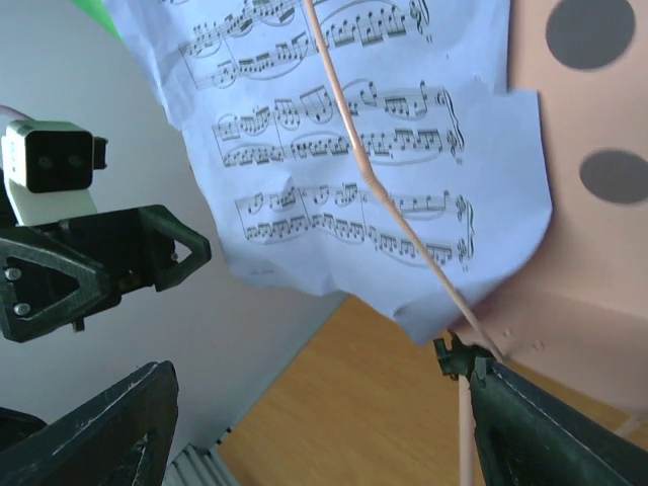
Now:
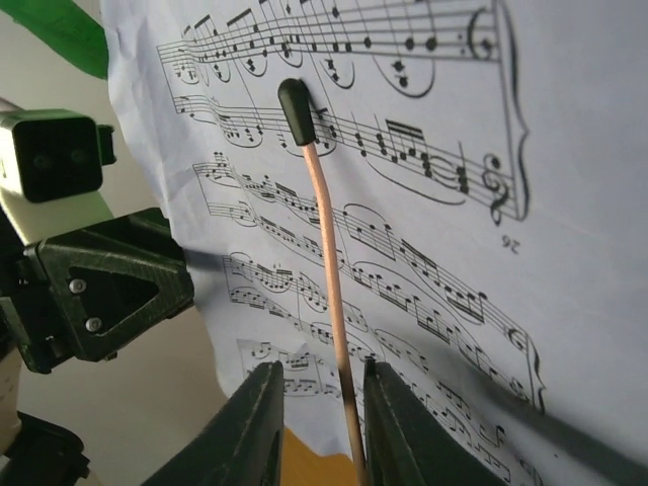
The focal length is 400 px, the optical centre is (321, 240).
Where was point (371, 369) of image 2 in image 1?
on the gripper
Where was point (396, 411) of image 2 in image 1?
on the gripper
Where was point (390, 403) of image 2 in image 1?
on the gripper
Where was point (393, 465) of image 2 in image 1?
on the gripper
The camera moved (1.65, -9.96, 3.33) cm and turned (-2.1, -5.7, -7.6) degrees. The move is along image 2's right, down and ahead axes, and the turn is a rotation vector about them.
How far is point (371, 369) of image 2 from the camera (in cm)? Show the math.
Match in image 1: it moves with the camera, so can't triangulate
Depth ≈ 8.6 cm
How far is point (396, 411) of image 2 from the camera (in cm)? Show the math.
Match in image 1: it moves with the camera, so can't triangulate
Depth ≈ 6.6 cm
